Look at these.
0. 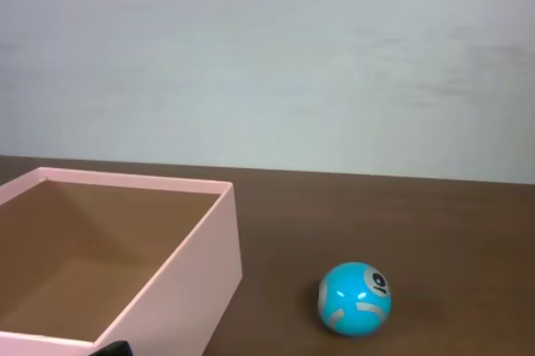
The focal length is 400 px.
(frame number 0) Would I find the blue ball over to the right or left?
Right

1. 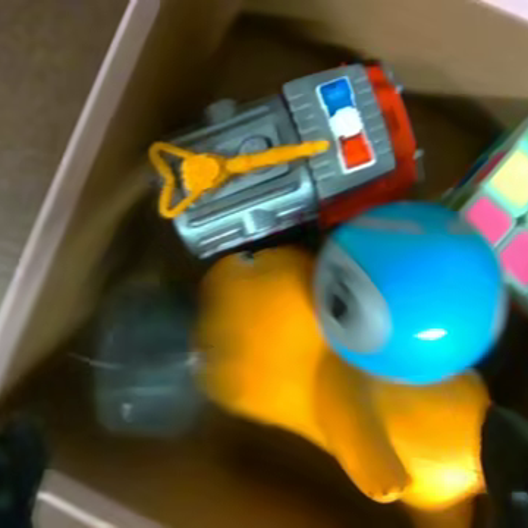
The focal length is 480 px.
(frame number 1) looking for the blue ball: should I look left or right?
Right

